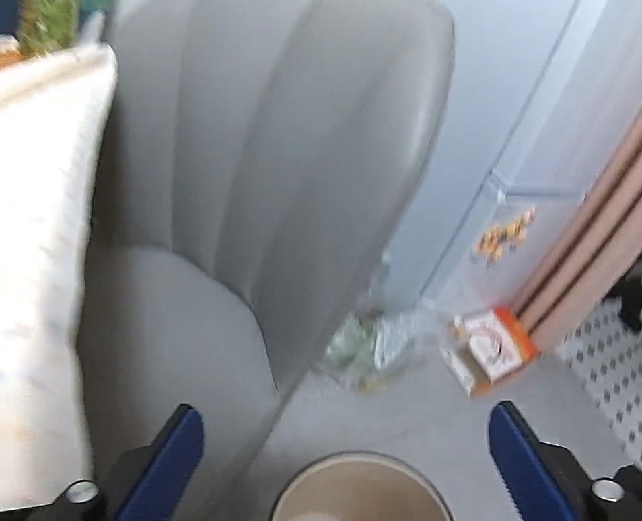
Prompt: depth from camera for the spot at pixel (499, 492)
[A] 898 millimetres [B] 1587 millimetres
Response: A

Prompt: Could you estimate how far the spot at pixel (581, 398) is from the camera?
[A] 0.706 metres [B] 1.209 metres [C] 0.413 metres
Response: B

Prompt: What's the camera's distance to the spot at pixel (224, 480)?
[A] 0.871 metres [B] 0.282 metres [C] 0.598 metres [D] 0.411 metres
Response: D

